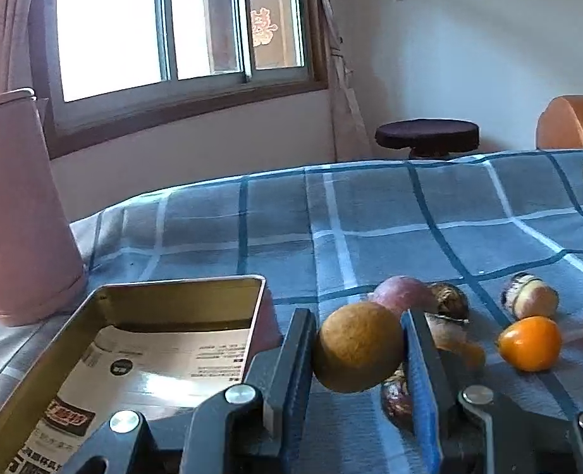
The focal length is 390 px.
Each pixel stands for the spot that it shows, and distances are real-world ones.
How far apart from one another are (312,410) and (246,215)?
0.27 meters

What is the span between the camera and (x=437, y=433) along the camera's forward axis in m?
0.07

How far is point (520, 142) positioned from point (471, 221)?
2.30 m

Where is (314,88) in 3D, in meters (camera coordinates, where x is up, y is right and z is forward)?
(0.914, 0.124, 2.278)

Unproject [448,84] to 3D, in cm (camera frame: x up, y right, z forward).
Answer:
(101.9, 102.2, 229.2)

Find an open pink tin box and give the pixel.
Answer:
(33, 391)

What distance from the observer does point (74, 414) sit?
0.696 ft

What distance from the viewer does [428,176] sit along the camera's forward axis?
1.476ft

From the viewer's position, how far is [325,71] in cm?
234.8

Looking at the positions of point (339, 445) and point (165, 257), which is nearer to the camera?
point (339, 445)

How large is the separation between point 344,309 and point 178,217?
37.6 cm

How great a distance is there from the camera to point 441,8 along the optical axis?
2.09 metres

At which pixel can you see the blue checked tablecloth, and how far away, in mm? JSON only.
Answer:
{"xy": [477, 226], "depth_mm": 393}

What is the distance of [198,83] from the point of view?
158.2 centimetres

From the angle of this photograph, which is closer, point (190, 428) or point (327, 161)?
point (190, 428)

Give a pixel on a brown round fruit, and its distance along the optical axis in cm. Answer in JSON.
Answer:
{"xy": [358, 346], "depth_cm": 10.1}

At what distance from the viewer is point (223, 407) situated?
0.08 meters

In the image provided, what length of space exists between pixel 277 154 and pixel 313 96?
523 mm

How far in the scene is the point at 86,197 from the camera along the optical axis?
3.685ft

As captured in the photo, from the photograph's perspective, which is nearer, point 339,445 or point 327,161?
point 339,445
